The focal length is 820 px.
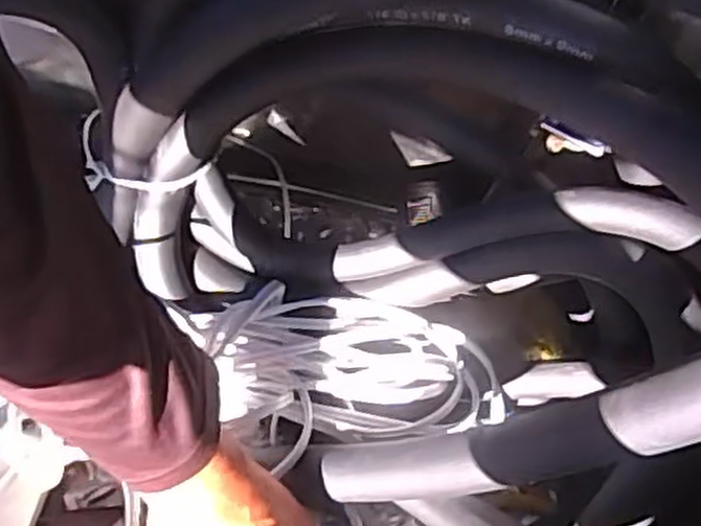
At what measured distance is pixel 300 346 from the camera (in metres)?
0.591

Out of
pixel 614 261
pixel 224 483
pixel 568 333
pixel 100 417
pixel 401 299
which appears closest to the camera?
pixel 100 417

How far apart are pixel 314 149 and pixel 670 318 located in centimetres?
33.2

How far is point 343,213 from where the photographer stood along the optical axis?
2.369ft

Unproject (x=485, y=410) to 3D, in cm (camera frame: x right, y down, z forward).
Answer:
(9.5, 10.4, 57.3)

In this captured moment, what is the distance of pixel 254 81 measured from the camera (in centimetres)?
54.1

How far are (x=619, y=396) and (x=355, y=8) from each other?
0.262 metres

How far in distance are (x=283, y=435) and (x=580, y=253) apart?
254mm

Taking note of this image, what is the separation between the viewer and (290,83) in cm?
54.4

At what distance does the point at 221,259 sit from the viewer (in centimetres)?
63.2

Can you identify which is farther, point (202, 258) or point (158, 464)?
point (202, 258)

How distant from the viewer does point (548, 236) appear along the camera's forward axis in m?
0.544

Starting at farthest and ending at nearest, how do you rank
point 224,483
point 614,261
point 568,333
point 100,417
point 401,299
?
1. point 568,333
2. point 401,299
3. point 614,261
4. point 224,483
5. point 100,417

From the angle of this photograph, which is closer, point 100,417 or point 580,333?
point 100,417

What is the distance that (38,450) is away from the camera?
22.36 inches

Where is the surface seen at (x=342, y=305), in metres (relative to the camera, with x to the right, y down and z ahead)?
(-0.006, 0.030, 0.579)

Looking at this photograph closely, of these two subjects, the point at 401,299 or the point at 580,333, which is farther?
the point at 580,333

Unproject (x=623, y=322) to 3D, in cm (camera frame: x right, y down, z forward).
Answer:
(19.5, 4.3, 58.1)

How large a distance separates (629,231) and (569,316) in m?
0.197

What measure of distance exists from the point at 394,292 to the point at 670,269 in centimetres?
18.2

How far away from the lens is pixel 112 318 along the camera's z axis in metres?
0.380

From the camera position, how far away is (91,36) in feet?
1.714

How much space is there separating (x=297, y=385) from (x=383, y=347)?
0.224 feet
